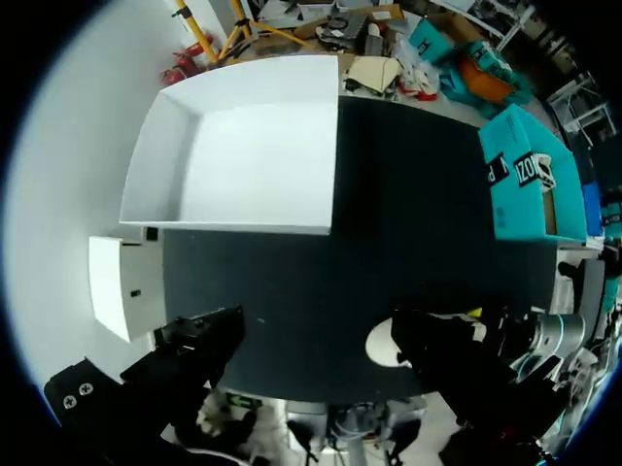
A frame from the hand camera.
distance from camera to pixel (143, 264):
68cm.
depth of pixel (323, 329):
36cm.
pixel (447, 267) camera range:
35cm.
